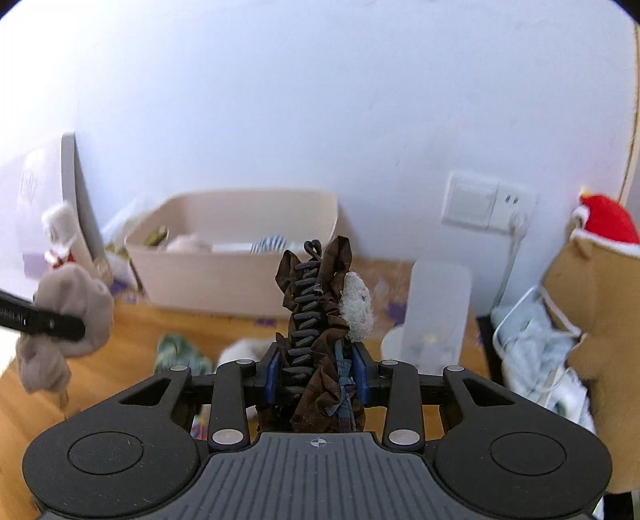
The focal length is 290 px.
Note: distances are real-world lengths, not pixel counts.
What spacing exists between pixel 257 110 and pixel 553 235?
55.1 cm

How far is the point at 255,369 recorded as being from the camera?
99 millimetres

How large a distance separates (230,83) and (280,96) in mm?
87

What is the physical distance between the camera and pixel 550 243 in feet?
1.38

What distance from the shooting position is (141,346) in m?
0.33

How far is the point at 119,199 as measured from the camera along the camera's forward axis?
21.35 inches

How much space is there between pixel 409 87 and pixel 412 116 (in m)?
0.04

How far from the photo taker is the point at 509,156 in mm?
362

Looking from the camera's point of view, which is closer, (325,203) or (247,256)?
(247,256)

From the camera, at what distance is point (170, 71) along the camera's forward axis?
374 mm

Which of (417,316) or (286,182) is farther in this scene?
(286,182)

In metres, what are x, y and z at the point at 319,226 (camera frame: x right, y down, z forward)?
(0.007, -0.091, 0.483)

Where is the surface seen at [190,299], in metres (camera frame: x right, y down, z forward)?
(-0.166, 0.022, 0.374)

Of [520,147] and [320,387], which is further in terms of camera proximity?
[520,147]

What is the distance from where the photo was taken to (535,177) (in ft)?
1.20

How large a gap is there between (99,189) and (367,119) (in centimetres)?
59.3

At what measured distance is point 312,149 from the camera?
0.43 m

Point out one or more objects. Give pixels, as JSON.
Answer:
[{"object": "brown scrunchie", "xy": [316, 304]}]
